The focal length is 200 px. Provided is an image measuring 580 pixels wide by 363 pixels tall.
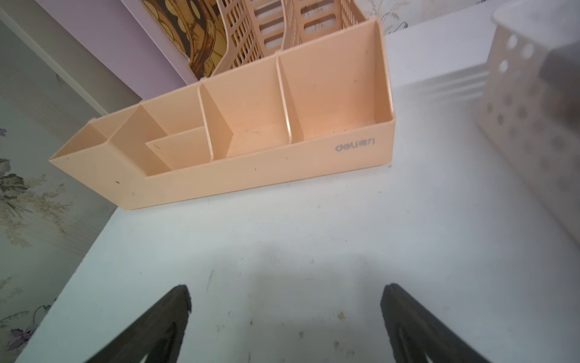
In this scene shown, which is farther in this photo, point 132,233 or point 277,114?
point 132,233

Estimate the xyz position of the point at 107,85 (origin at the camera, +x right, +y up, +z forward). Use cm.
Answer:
(-19.1, 9.3, 21.8)

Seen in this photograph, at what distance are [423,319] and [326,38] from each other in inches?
7.10

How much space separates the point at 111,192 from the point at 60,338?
130 mm

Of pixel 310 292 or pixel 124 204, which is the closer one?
pixel 310 292

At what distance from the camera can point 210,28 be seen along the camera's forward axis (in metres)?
0.273

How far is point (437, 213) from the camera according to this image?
146 mm

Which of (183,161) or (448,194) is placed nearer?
(448,194)

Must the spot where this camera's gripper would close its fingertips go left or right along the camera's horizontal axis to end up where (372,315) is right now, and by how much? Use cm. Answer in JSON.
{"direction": "right", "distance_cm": 5.2}

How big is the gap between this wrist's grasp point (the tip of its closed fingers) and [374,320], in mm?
64

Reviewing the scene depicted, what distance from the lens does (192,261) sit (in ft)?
0.615

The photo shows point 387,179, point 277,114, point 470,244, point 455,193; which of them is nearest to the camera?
point 470,244

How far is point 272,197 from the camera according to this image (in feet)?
0.672

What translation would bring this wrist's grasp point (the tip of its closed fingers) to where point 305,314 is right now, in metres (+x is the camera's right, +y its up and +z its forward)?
(0.013, -0.033, 0.038)

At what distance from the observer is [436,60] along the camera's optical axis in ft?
0.865

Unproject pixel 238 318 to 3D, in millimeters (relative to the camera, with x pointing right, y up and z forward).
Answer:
(-34, -93, 145)

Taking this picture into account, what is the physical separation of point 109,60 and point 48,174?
6.91 inches

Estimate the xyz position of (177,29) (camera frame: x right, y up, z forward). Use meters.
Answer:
(-0.117, 0.151, 0.219)

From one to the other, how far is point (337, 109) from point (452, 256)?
0.490 feet

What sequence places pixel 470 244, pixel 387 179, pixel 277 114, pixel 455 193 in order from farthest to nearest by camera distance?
1. pixel 277 114
2. pixel 387 179
3. pixel 455 193
4. pixel 470 244

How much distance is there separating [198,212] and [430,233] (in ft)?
0.700

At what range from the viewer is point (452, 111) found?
20.0 centimetres

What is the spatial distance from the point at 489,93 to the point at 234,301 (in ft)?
0.785

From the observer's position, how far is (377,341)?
0.114 meters

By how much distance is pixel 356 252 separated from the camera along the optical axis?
0.484 feet

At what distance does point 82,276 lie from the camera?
22.0cm

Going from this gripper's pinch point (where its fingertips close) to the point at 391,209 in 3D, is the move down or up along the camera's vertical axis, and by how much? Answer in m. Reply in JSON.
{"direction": "up", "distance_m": 0.028}
